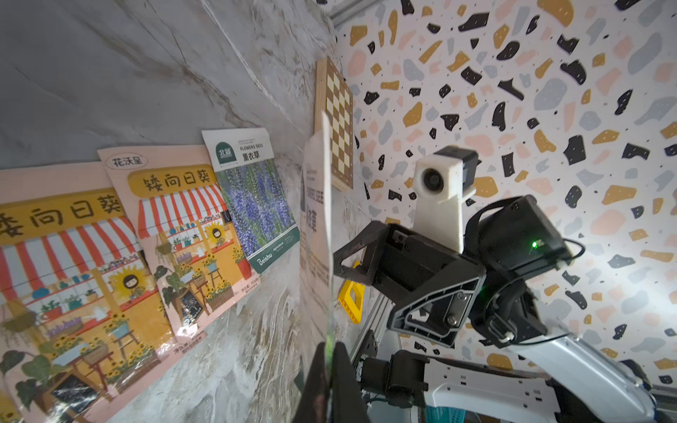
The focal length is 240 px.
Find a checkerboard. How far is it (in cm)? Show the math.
Location: (332, 93)
Edge pixels: (333, 63), (335, 186)
Size in the image = sqrt((335 - 333)^2 + (186 - 63)^2) = 123 px
Physical size: about 24.6 cm
Depth = focal length * physical size / size in the image = 240 * 24.6 / 123 = 48.0 cm
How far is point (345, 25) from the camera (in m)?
0.63
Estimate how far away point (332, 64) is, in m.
0.50
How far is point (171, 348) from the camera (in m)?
0.21
